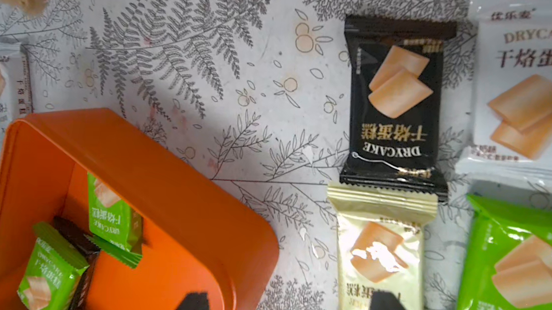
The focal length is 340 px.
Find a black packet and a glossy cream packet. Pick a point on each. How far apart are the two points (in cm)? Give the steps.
Black packet: pixel (394, 145), depth ≈ 16.6 cm
Glossy cream packet: pixel (381, 217), depth ≈ 16.8 cm
Offset across the image ≈ 3.4 cm
Depth offset = 16.8 - 16.6 = 0.2 cm
Straight-line distance = sqrt(offset across the image^2 + depth offset^2) = sqrt(3.4^2 + 0.2^2) = 3.4 cm
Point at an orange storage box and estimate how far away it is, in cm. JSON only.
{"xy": [211, 249], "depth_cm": 17.3}
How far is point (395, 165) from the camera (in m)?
0.167
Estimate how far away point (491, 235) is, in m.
0.154
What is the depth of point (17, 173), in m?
0.232
